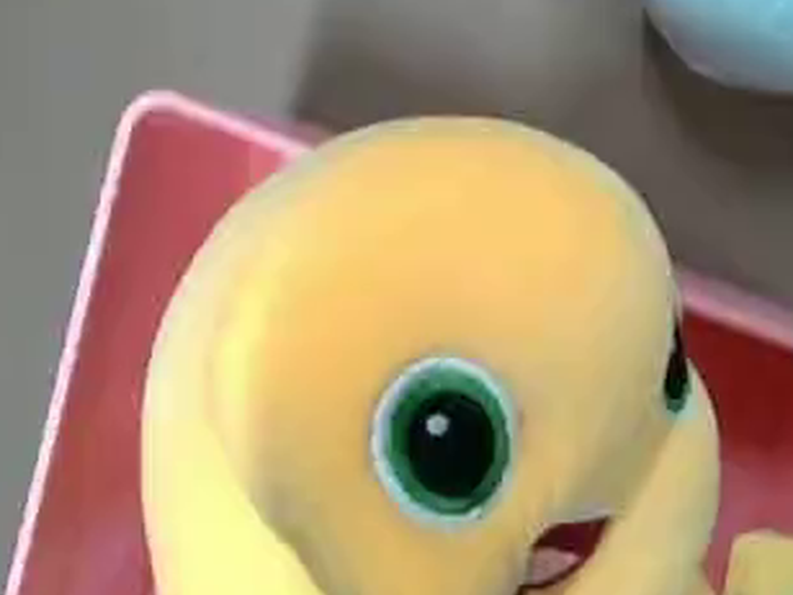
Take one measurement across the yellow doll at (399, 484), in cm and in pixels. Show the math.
Real size ≈ 8.9 cm
Endpoints: (148, 521), (716, 438)
Size in pixels = √((716 - 148)² + (521 - 438)²) = 574 px
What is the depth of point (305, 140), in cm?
30.4
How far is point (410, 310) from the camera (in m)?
0.141
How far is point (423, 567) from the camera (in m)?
0.134
